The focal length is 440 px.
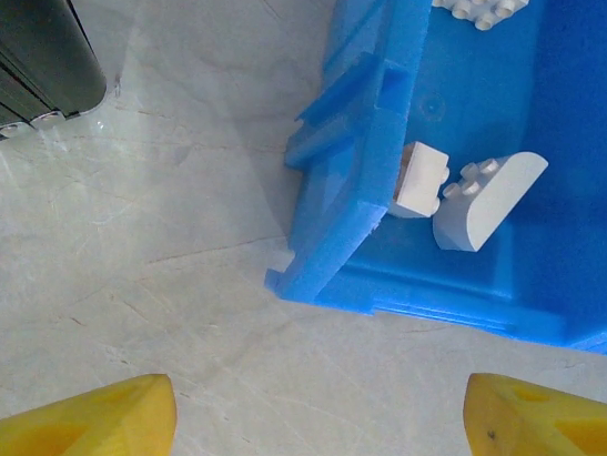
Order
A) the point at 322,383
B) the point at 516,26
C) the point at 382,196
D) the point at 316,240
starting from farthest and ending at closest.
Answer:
1. the point at 516,26
2. the point at 322,383
3. the point at 316,240
4. the point at 382,196

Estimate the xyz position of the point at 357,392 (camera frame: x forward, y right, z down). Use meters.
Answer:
(0.233, 0.029, 0.089)

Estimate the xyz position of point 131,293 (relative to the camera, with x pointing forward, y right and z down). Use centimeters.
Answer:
(20.2, -7.9, 3.0)

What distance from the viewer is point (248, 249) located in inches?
8.55

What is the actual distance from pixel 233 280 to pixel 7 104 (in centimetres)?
11.6

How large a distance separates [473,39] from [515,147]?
0.067 meters

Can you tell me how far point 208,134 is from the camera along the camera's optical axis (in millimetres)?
212

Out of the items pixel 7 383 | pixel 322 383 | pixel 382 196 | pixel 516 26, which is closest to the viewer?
pixel 382 196

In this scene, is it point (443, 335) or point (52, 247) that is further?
point (443, 335)

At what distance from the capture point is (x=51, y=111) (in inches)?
6.40

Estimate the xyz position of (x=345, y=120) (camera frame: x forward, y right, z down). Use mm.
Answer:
(125, 12, -31)

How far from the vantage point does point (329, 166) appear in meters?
0.168

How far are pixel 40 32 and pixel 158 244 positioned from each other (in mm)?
108

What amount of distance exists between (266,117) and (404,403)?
0.565 ft

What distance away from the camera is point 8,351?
18.9 cm

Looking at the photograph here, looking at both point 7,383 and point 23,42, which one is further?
point 7,383

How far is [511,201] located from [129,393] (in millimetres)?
198

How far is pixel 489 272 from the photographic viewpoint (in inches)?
9.84

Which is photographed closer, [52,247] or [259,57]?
[52,247]

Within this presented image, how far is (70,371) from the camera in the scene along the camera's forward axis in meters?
0.195

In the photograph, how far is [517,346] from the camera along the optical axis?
262mm

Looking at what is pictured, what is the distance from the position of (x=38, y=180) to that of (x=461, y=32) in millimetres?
231

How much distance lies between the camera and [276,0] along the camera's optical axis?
8.74 inches
